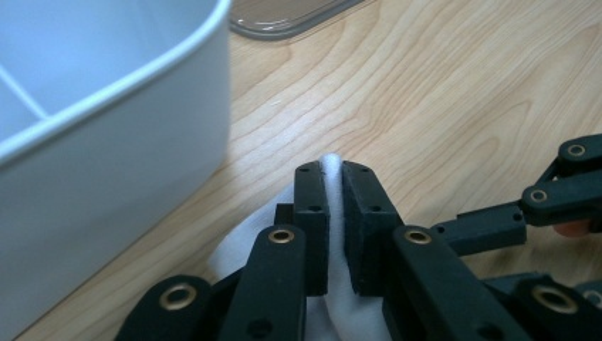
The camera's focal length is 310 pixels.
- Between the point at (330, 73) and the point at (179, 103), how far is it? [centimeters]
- 12.4 cm
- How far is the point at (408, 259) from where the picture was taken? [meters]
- 0.062 m
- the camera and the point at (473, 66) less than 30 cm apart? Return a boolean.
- true
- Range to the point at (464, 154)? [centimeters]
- 17.3 cm
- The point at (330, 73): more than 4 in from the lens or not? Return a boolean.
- true
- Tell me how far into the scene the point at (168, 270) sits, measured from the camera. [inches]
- 4.8 in
